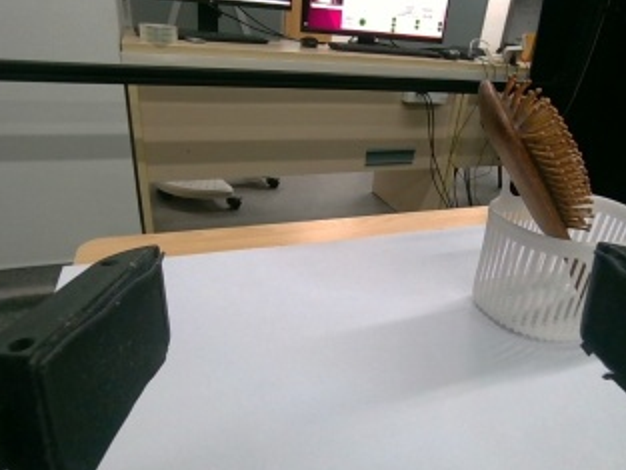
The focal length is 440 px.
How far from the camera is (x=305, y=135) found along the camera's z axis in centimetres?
151.3

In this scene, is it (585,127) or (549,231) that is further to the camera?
(585,127)

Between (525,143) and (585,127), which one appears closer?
(525,143)

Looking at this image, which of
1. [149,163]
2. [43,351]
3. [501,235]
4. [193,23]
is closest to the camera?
[43,351]

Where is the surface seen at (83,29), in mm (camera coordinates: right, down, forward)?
(-608, -546, 1163)

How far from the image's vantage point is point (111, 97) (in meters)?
1.243

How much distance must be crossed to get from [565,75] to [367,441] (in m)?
1.493

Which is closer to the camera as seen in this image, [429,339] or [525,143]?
[525,143]

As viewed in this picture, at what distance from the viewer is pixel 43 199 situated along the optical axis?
4.284ft

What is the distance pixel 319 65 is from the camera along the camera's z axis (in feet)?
4.554

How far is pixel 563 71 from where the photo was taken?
53.48 inches

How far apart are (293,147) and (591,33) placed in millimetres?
996

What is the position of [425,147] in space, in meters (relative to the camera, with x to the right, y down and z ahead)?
(0.437, -0.342, 1.673)

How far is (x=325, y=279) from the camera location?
1.351 ft

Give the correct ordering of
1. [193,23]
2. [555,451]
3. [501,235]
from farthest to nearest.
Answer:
[193,23] → [501,235] → [555,451]

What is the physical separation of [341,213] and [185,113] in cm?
90.5

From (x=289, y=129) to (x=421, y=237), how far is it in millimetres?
1060

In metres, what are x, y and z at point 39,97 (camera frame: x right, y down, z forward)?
(-0.738, -0.373, 1.190)

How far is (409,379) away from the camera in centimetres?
30.0

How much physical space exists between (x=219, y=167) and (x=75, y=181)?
430 millimetres

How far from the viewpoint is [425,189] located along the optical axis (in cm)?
185.1

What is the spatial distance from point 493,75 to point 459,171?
1.279 feet

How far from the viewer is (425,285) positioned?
16.25 inches
